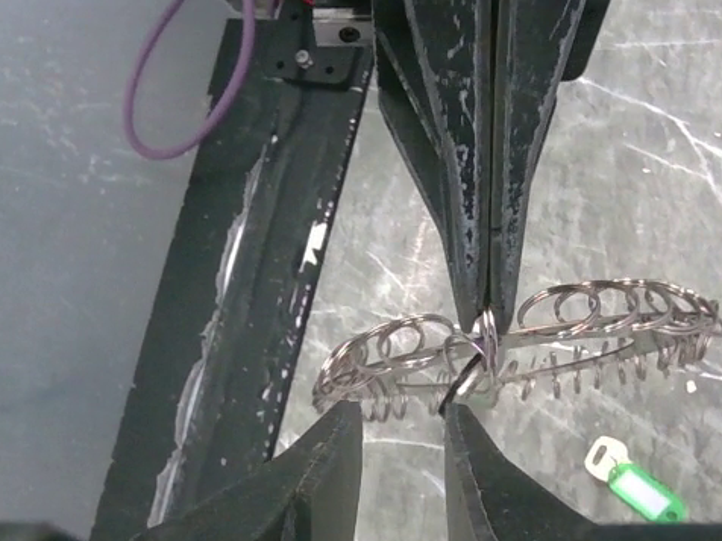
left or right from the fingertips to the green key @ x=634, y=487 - right
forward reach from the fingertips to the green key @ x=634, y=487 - 0.102 m
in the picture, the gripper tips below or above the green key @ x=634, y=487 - above
